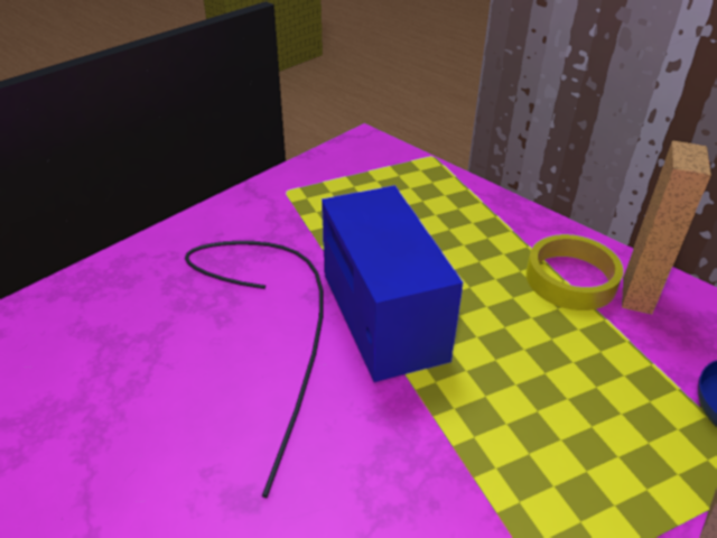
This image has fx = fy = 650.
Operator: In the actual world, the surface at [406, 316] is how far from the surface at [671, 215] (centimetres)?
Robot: 25
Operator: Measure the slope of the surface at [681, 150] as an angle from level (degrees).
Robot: 0
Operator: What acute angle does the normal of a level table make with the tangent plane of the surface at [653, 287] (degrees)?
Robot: 0
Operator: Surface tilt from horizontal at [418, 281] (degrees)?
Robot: 0
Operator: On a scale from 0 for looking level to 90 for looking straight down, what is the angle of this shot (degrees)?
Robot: 40
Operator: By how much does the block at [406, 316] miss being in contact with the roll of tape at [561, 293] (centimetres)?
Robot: 12
